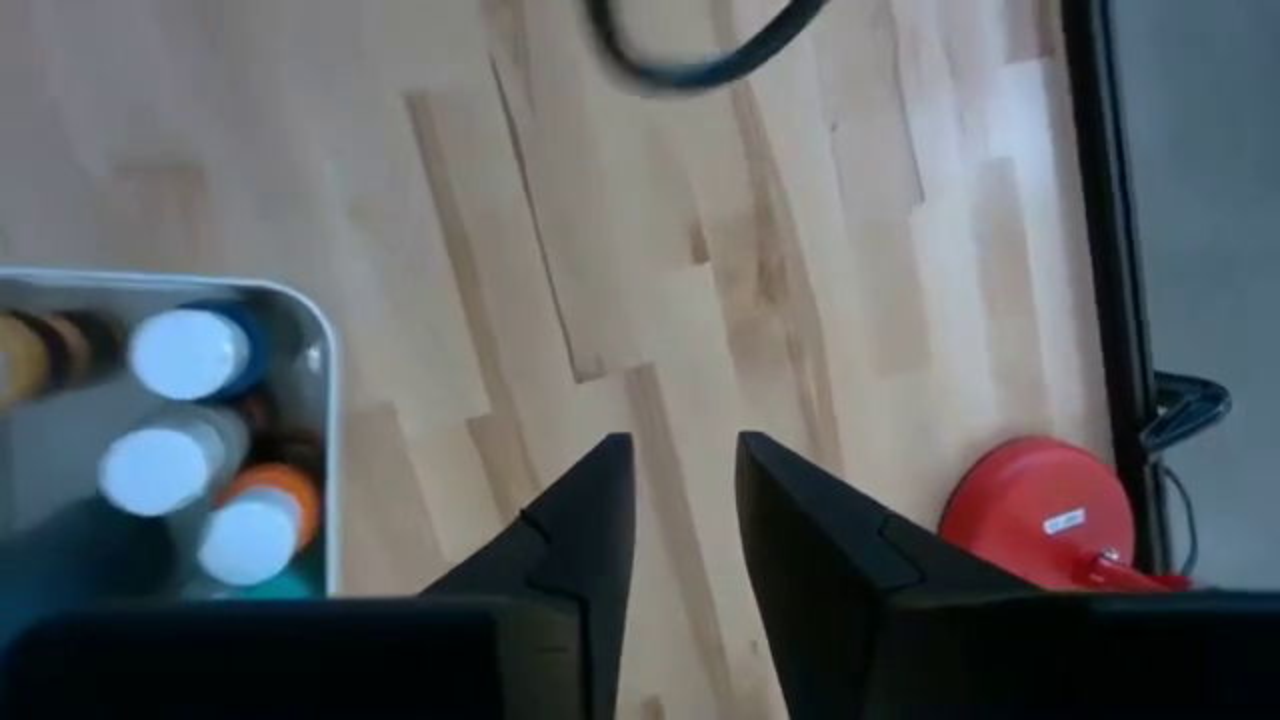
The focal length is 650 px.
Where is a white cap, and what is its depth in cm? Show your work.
Pixel: (189, 347)
Edge pixels: (189, 309), (189, 399)
Size in pixels = 399 - 309 = 90 px
Real size ≈ 2.7 cm
Depth = focal length * real size / size in pixels = 650 * 2.7 / 90 = 19.5 cm
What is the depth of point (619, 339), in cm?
34.1
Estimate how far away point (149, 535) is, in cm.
27.1
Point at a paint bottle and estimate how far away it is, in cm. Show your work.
Pixel: (181, 453)
Edge pixels: (111, 499), (241, 413)
Size in pixels = sqrt((241 - 111)^2 + (499 - 413)^2) = 156 px
Real size ≈ 4.8 cm
Depth = focal length * real size / size in pixels = 650 * 4.8 / 156 = 20.0 cm
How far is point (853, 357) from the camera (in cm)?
38.5
